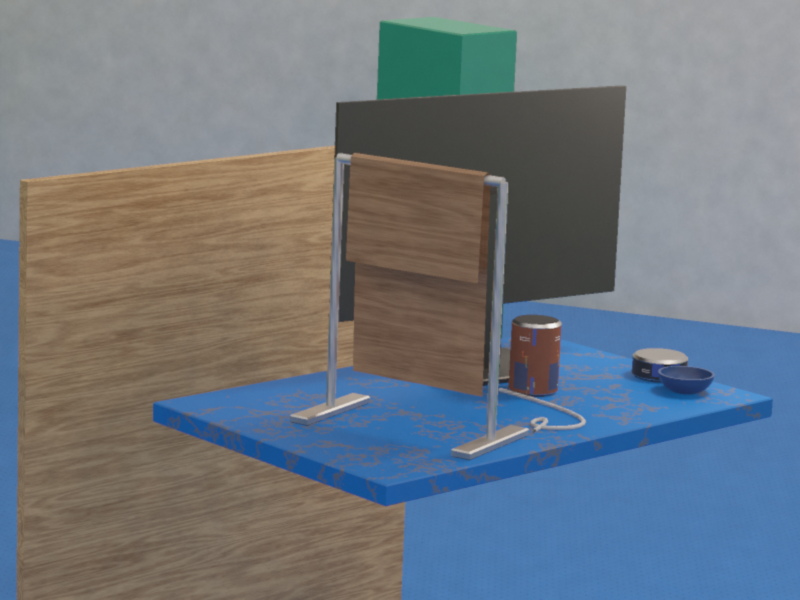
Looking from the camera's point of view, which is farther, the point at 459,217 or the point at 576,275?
the point at 576,275

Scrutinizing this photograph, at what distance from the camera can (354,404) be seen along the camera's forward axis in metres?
3.832

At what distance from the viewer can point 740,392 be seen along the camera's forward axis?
13.179ft

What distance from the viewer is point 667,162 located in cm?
749.7

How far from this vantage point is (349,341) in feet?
14.733

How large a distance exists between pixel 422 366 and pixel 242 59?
13.984 feet

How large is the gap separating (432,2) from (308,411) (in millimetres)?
4014

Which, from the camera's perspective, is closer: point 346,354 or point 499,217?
point 499,217

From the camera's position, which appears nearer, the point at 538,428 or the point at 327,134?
the point at 538,428

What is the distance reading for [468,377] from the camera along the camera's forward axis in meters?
3.687

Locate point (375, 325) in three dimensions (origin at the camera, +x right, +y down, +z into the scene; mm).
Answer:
(-35, 36, 3758)

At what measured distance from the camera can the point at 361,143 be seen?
387.7cm

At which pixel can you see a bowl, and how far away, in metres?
(686,379), 3.965 metres

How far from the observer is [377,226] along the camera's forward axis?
369.8 cm

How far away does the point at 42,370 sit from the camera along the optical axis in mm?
4065

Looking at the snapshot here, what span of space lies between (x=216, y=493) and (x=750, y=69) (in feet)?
11.168

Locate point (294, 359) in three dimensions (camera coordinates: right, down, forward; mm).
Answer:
(-175, 99, 4413)

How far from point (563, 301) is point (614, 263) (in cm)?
349.8
